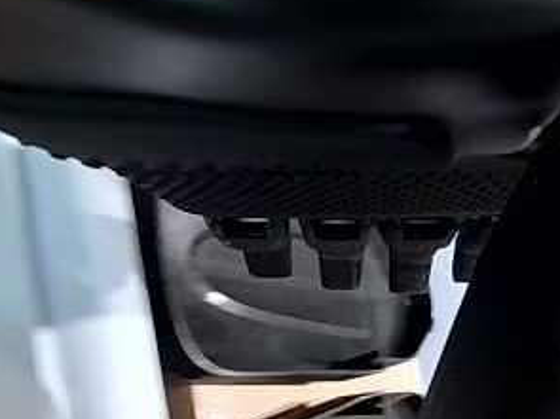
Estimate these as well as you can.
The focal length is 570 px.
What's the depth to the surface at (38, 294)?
about 199 mm
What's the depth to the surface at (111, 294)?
about 171 mm
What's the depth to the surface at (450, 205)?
about 88 mm
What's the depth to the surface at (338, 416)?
about 306 mm
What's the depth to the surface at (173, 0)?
about 53 mm
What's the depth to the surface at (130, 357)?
about 166 mm
